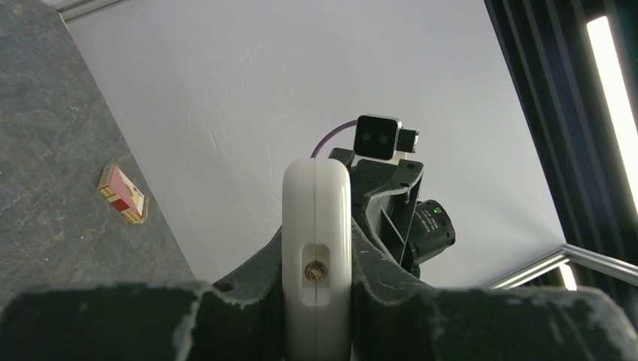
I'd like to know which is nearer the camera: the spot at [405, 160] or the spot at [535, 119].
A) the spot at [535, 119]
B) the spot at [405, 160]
B) the spot at [405, 160]
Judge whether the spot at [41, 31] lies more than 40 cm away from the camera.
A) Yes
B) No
A) Yes
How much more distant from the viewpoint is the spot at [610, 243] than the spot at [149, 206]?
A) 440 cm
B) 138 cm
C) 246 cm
B) 138 cm
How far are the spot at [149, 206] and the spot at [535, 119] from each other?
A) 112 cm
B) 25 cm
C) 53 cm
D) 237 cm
D) 237 cm
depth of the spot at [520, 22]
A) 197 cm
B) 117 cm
A) 197 cm
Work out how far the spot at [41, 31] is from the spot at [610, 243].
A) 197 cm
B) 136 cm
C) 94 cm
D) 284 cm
D) 284 cm
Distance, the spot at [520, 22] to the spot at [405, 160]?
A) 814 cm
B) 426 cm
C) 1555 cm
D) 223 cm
D) 223 cm
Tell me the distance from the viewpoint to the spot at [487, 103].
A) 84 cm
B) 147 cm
A) 84 cm
